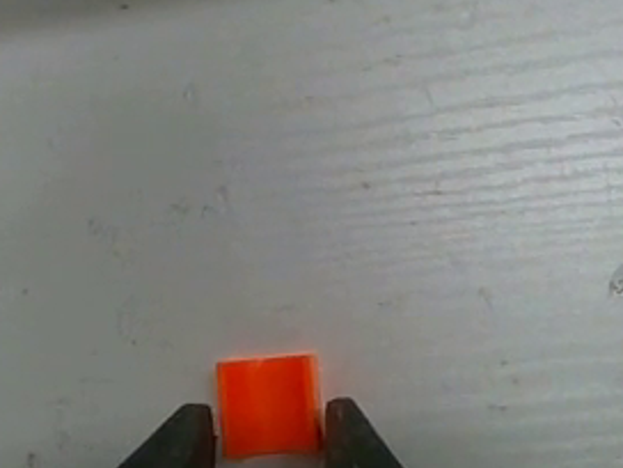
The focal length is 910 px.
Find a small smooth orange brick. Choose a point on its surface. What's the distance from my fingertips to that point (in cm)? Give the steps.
Where the fingertips would meet: pixel (268, 422), depth ~ 14.9 cm
Small smooth orange brick: pixel (266, 395), depth ~ 15.1 cm
Ahead = object depth - fingertip depth = 15.1 - 14.9 = 0.2 cm
Right of the fingertips ~ 0.0 cm
Down from the fingertips ~ -0.4 cm
Straight-line distance = sqrt(ahead**2 + right**2 + down**2) = sqrt(0.2**2 + 0.0**2 + (-0.4)**2) = 0.4 cm
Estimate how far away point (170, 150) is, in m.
0.160
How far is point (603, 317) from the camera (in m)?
0.149
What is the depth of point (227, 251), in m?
0.158
